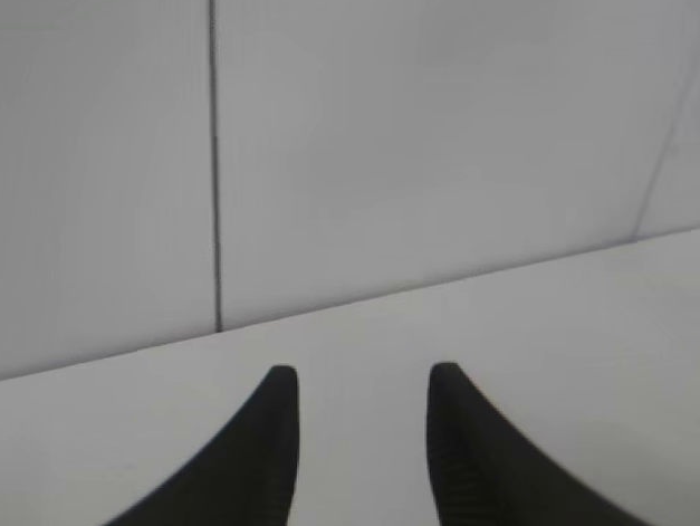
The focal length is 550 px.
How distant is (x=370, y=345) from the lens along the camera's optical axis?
33.7 cm

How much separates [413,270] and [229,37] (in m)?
0.212

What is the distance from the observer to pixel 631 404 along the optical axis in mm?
317

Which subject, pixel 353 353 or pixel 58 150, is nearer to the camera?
pixel 58 150

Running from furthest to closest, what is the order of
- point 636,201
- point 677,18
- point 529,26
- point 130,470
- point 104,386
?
point 636,201, point 677,18, point 529,26, point 104,386, point 130,470

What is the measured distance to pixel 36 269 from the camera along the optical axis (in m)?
0.295

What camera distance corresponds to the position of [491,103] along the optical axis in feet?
1.220

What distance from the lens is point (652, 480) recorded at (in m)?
0.271

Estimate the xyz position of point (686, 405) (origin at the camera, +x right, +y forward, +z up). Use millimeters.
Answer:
(194, 323, -82)

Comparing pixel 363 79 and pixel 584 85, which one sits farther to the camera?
pixel 584 85

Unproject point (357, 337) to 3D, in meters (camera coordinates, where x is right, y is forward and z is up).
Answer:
(0.005, 0.342, -0.046)

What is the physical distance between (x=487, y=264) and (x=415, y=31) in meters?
0.201

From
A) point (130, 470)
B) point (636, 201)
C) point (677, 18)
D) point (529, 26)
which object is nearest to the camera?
point (130, 470)

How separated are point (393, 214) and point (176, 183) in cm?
14.8

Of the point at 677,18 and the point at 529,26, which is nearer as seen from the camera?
the point at 529,26

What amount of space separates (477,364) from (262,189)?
0.544 feet

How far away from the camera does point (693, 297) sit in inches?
16.86

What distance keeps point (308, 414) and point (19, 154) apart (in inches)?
7.49

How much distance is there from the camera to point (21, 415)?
0.911 ft

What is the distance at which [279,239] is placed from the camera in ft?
1.147

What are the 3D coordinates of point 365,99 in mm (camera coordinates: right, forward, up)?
(9, 326, 98)

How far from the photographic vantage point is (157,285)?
1.082 feet

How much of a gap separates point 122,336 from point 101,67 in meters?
0.160
